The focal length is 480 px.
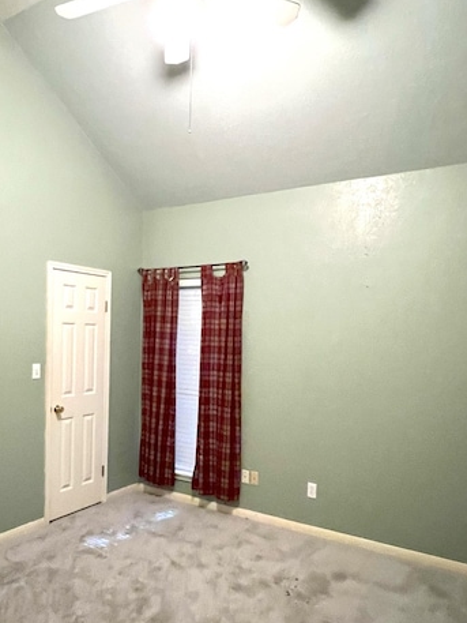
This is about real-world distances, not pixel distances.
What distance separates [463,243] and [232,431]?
209 centimetres

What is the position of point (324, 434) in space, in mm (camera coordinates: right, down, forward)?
(653, 928, 3603)

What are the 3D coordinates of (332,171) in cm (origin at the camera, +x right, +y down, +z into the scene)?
(67, -96, 362)

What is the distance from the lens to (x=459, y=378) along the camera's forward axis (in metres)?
3.23

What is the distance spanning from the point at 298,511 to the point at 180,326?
1.82 m

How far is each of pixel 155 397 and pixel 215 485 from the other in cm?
93

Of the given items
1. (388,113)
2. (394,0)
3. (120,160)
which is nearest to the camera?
(394,0)

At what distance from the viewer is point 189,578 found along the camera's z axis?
2.76m

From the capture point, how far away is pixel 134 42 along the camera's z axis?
3022 mm

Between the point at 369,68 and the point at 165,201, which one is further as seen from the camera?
the point at 165,201

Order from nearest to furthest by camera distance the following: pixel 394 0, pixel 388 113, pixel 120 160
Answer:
pixel 394 0 < pixel 388 113 < pixel 120 160

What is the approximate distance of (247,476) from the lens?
3.85 m

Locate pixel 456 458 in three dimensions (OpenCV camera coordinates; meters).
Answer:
(1.40, 0.96, 3.19)

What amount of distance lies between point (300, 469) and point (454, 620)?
1.36m

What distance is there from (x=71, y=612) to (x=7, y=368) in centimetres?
162

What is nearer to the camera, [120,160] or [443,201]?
[443,201]

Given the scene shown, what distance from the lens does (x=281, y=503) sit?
3.71 metres

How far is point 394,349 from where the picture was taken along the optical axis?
11.3ft

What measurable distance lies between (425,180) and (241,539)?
2763 millimetres

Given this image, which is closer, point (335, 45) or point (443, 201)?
point (335, 45)

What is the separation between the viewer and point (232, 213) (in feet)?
13.4

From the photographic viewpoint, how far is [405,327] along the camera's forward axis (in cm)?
341

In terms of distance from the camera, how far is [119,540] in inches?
126
